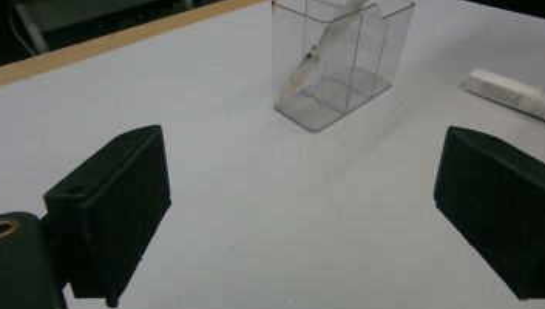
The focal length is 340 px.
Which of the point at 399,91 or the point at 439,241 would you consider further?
the point at 399,91

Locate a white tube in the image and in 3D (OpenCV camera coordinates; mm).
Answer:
[517, 95], at (237, -58, 318)

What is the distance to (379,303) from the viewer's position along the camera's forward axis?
0.635 feet

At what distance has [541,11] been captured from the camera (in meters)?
0.643

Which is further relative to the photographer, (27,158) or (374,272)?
(27,158)

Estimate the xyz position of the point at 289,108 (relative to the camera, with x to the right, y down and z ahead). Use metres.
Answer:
(0.016, -0.044, 0.324)

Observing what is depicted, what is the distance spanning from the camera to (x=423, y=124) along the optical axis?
1.035 feet

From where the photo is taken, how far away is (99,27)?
5.520ft

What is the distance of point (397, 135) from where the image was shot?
0.305 m

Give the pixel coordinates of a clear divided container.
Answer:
(345, 51)

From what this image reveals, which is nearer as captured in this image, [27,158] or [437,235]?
[437,235]

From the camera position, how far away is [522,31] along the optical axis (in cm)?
46.6

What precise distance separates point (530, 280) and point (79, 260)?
0.307 ft

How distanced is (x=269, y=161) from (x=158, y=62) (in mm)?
222

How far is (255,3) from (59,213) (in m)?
0.554

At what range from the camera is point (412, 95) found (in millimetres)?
352

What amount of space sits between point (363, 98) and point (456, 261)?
0.578ft

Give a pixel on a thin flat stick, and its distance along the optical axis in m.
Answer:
(321,47), 0.257 m

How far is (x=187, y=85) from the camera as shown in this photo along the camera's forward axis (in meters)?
0.373

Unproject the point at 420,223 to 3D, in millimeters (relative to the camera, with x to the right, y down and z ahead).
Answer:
(105, 49, 234)
